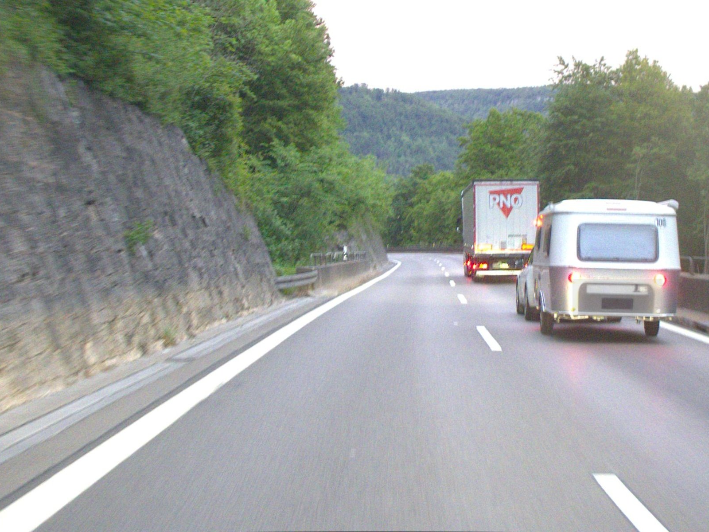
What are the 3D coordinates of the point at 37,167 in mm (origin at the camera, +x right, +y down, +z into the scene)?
(-3561, -1101, 17067)

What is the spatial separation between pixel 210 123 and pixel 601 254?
504 inches

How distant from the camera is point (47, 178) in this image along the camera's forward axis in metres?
17.4

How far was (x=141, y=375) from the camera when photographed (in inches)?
671

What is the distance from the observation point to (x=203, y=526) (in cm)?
803

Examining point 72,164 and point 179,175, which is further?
point 179,175

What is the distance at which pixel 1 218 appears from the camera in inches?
583

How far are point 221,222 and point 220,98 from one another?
200 inches

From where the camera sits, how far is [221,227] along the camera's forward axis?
30.5 m

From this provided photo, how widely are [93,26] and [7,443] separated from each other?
12.1 metres

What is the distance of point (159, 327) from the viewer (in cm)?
2056

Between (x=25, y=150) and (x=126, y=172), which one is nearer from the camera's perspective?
(x=25, y=150)

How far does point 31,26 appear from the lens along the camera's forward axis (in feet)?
62.0

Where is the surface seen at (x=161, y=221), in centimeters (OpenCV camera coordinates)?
(-305, -70, 2396)

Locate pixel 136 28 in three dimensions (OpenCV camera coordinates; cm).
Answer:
(-335, -363, 2335)

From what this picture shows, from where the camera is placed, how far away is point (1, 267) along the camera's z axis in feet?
46.8

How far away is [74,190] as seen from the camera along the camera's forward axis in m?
18.5

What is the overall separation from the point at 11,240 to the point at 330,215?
212 feet

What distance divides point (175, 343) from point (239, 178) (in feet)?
49.7

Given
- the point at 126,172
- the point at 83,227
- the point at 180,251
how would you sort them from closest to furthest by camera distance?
the point at 83,227
the point at 126,172
the point at 180,251

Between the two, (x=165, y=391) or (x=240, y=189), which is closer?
(x=165, y=391)

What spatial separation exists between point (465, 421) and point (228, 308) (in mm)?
14893

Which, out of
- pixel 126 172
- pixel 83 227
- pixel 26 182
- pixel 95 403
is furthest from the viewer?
pixel 126 172
